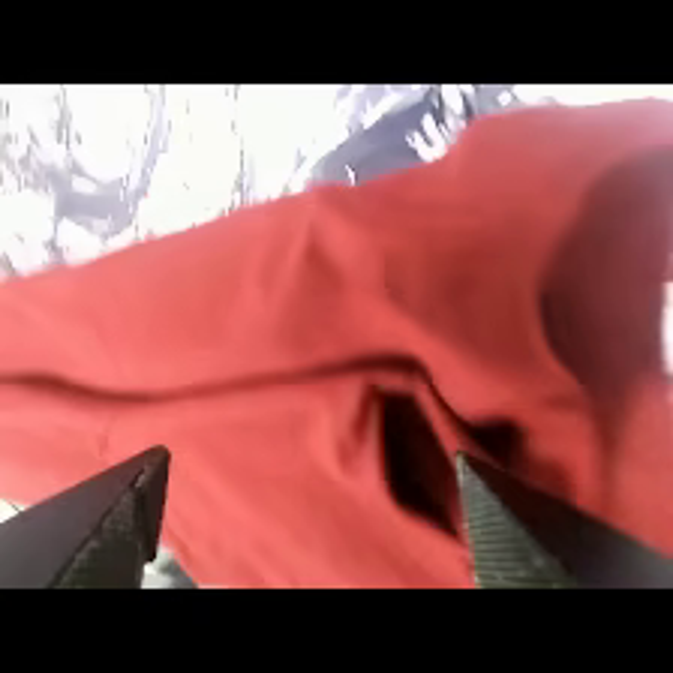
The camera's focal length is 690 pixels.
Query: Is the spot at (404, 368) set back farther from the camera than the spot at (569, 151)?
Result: Yes
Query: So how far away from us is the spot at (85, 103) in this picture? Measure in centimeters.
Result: 29
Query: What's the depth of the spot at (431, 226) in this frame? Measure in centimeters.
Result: 21
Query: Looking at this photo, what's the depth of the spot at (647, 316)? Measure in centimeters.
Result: 18
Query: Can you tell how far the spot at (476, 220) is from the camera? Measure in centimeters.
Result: 20
